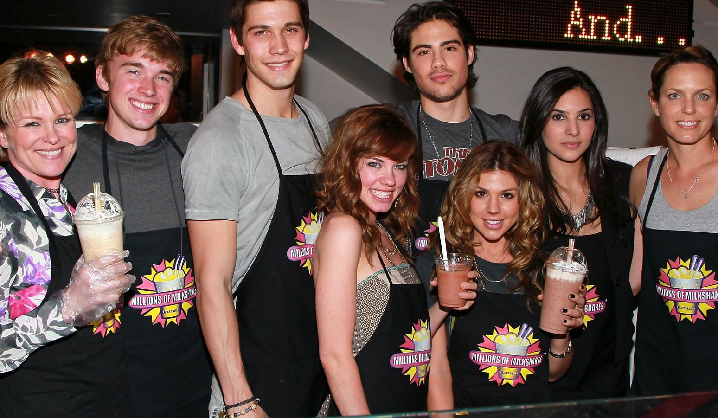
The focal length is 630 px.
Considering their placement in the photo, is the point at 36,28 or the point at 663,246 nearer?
the point at 663,246

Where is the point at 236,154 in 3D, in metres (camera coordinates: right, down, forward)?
(-0.35, -0.16, 1.80)

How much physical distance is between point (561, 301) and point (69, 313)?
131 cm

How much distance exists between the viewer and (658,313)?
214 centimetres

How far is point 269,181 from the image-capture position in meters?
1.85

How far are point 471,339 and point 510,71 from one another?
310cm

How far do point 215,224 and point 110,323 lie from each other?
0.38m

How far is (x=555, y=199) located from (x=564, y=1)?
8.57 feet

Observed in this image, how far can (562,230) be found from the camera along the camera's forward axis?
2122 mm

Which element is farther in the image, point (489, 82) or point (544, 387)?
point (489, 82)

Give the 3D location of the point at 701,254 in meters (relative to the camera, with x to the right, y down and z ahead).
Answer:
(1.11, 0.15, 2.05)

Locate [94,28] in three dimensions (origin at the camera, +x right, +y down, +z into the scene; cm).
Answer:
(-222, -152, 526)

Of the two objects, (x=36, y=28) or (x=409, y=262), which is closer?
(x=409, y=262)

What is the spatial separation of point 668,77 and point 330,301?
1.43 meters

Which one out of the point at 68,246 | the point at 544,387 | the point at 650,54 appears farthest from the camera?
the point at 650,54

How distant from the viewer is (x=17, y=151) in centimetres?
160

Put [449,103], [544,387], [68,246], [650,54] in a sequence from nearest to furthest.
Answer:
[68,246], [544,387], [449,103], [650,54]

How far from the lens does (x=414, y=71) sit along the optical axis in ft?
7.86

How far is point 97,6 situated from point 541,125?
11.6ft

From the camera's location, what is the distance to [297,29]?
1.97m

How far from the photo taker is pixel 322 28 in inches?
166

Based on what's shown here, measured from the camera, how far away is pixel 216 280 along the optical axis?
1708 millimetres

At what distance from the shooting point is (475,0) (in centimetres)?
416
